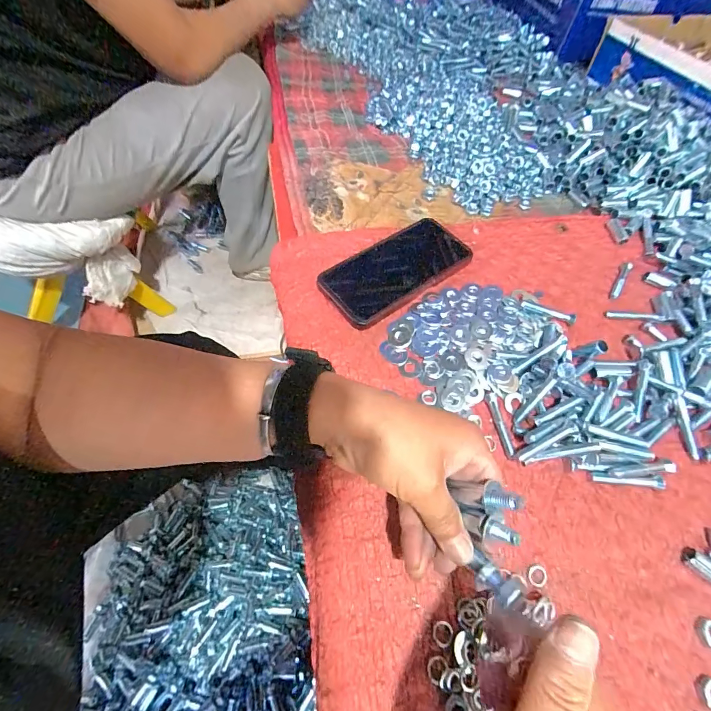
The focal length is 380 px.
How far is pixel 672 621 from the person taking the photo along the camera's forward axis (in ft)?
0.895

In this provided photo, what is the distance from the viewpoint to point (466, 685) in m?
0.246

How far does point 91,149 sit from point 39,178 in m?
0.086

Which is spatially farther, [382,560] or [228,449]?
[382,560]

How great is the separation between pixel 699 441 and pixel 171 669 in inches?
27.39

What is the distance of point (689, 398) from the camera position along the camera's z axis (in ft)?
1.122

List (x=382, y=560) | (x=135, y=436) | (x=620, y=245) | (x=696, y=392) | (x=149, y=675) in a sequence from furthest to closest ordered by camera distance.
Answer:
(x=149, y=675) → (x=620, y=245) → (x=696, y=392) → (x=382, y=560) → (x=135, y=436)

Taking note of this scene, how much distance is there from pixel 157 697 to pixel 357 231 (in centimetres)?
66.8

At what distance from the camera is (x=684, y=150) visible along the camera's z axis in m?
0.484

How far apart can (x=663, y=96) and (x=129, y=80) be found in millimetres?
778

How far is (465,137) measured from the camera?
52.4 centimetres

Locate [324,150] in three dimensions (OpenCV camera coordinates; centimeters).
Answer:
(-4.2, -28.6, 52.1)

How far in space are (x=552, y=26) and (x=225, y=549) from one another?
121.9 cm

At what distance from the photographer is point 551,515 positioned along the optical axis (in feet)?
0.985

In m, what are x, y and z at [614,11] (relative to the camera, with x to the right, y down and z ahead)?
(0.498, -0.661, 0.691)

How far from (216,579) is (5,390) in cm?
47.7

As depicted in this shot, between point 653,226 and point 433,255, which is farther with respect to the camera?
point 653,226

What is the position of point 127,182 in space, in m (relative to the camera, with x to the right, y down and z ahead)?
(-0.357, -0.274, 0.599)

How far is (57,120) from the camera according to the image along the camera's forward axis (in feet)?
1.790

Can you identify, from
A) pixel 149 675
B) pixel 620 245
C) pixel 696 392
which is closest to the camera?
pixel 696 392

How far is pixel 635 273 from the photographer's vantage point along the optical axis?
0.427 m

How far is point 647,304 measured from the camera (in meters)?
0.406

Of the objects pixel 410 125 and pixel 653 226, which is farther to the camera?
pixel 410 125
